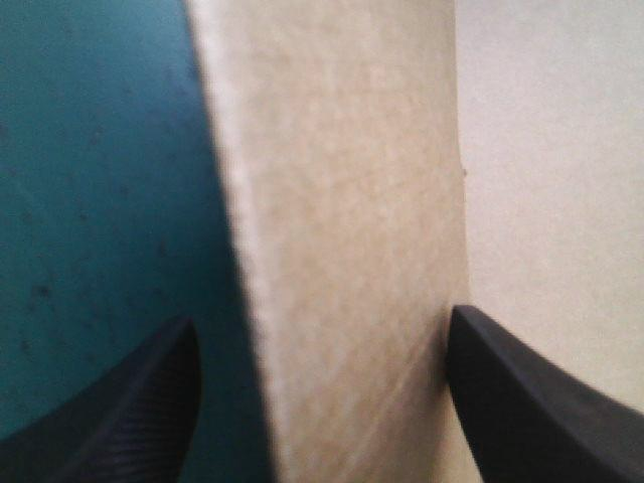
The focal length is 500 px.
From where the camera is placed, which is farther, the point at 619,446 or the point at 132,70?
the point at 132,70

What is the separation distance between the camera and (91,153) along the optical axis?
0.520ft

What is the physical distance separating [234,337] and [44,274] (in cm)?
6.5

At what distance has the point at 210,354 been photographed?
0.567 feet

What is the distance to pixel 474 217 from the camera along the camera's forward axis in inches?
6.57

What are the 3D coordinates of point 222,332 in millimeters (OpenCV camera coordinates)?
(-33, 40, 173)

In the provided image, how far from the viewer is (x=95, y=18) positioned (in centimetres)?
15.3

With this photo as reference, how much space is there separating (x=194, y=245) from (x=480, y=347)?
0.333ft

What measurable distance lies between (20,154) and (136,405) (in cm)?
10.9

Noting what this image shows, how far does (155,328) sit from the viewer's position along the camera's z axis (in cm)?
17.0

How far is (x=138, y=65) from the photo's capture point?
156 millimetres

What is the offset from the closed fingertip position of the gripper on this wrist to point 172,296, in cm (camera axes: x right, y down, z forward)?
(-5.1, -0.5, 4.9)

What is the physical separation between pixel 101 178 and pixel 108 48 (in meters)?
0.040

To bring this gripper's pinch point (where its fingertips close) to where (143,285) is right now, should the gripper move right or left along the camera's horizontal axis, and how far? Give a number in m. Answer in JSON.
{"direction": "left", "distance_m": 0.060}

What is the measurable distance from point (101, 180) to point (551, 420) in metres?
0.141

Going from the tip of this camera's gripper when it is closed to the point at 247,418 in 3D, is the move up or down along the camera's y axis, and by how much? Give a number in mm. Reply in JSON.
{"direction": "down", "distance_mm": 40}

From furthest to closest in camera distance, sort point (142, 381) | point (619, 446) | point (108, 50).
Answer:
1. point (108, 50)
2. point (142, 381)
3. point (619, 446)

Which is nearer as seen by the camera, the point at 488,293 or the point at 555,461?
the point at 555,461

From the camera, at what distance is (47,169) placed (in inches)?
6.22

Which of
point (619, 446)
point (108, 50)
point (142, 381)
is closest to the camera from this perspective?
point (619, 446)

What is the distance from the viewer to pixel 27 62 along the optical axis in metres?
0.153

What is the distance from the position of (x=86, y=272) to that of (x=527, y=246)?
147mm

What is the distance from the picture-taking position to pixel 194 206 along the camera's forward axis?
0.165 metres

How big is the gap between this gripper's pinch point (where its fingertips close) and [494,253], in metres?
0.079

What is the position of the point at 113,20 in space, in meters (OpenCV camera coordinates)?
(-0.063, -0.060, 0.153)

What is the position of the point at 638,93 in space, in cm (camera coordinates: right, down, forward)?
(10.4, -4.0, 16.4)
